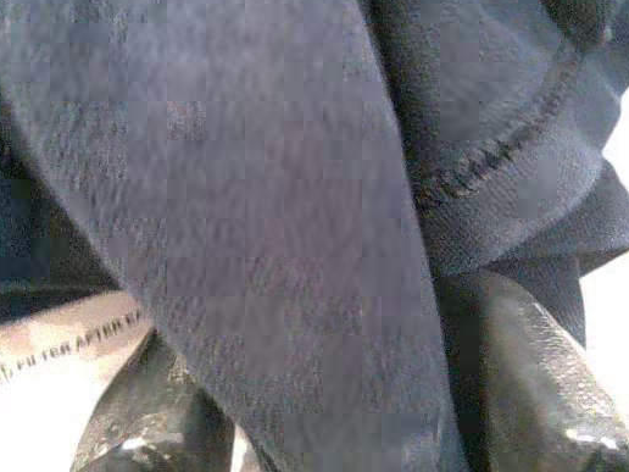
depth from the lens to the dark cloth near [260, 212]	54 mm.
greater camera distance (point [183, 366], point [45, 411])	Point [45, 411].
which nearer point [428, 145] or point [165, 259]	Point [165, 259].
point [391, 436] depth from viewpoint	61 mm.
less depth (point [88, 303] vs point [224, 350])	Point [224, 350].
